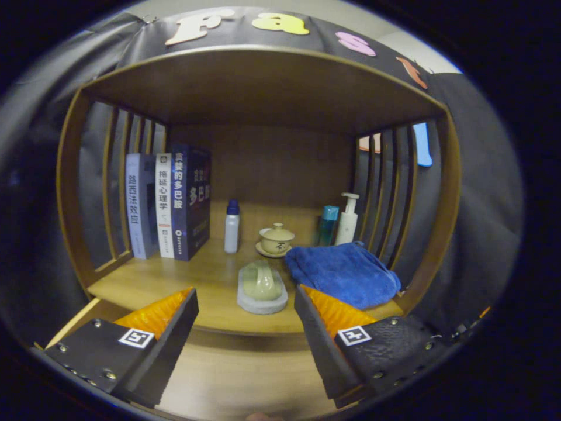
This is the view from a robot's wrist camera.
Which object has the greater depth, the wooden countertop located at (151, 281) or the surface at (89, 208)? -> The surface at (89, 208).
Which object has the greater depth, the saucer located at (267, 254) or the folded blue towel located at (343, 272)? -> The saucer.
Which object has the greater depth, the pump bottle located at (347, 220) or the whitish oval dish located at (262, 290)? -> The pump bottle.
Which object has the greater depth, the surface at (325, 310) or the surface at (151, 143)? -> The surface at (151, 143).
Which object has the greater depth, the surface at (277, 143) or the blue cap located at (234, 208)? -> The surface at (277, 143).
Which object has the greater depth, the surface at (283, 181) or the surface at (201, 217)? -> The surface at (283, 181).
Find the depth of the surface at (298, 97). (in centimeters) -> 28.0cm.
